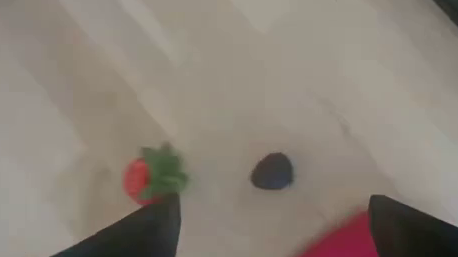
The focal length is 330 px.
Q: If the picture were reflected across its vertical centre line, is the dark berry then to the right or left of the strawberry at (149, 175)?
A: left
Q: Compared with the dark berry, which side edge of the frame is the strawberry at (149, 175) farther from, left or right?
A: right
